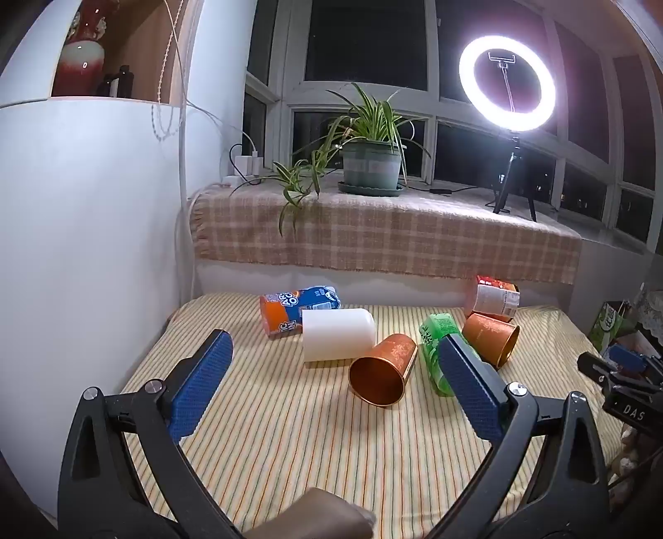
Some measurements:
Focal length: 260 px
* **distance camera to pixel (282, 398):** 276 millimeters
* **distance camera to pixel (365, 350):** 323 millimeters
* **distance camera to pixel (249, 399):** 267 millimeters
